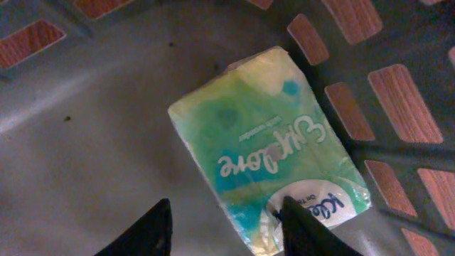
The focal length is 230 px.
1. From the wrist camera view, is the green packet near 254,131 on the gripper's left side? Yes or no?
no
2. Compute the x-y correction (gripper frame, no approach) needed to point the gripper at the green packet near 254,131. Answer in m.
right by 0.012 m / up by 0.031 m
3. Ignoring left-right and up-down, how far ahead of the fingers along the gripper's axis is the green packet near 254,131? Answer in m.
0.012 m
